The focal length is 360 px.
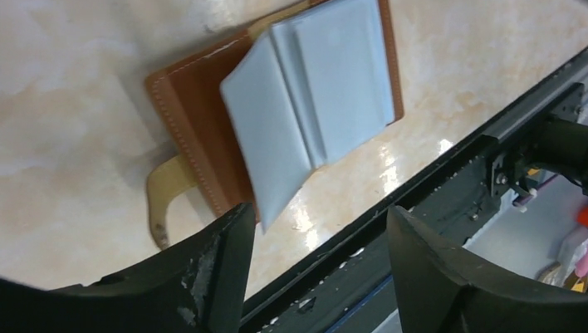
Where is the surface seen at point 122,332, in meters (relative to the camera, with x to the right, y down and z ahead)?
(-0.026, 0.025, 0.056)

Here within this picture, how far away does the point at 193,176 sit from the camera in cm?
18.9

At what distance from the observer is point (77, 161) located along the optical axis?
17.0 centimetres

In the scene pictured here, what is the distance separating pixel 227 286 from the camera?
112 mm

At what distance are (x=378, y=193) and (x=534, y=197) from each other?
0.329 meters

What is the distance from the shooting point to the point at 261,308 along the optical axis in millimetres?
277

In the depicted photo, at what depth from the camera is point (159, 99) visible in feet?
0.534

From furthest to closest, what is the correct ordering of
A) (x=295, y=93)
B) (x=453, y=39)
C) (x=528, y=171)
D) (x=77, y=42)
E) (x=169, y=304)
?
(x=528, y=171), (x=453, y=39), (x=295, y=93), (x=77, y=42), (x=169, y=304)

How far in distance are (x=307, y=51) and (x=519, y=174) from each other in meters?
0.339

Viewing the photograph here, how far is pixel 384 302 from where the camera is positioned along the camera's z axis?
363 millimetres

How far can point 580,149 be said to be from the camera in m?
0.366

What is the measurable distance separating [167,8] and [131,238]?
0.118 metres

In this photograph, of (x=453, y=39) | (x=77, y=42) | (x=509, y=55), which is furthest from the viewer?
(x=509, y=55)

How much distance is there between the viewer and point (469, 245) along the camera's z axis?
430 mm

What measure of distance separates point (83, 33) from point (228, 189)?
0.095 metres

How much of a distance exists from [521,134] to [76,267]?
0.433 m

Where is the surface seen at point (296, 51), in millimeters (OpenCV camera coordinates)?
(1, -64, 200)

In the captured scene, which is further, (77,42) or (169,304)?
(77,42)

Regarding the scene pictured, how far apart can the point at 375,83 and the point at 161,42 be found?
134 millimetres

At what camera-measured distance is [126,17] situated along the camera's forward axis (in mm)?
159

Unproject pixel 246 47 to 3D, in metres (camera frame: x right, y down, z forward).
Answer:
(-0.024, -0.060, 0.183)

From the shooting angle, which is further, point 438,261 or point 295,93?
point 295,93

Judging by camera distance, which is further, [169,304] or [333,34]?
[333,34]
